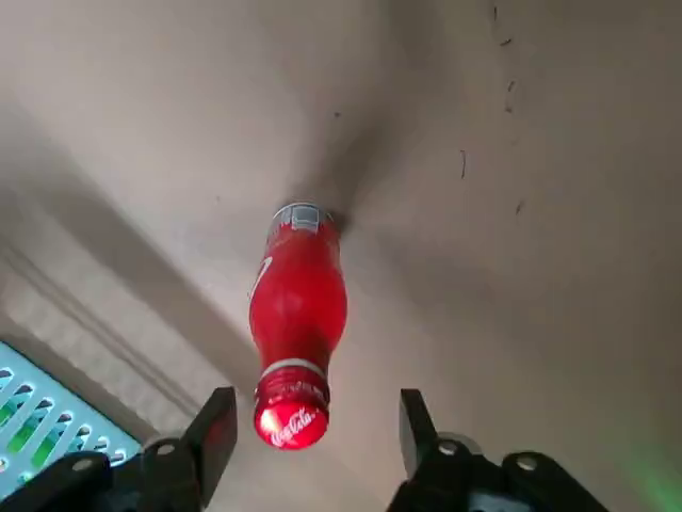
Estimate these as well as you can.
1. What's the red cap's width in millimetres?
27 mm
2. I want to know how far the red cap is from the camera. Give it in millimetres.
147 mm
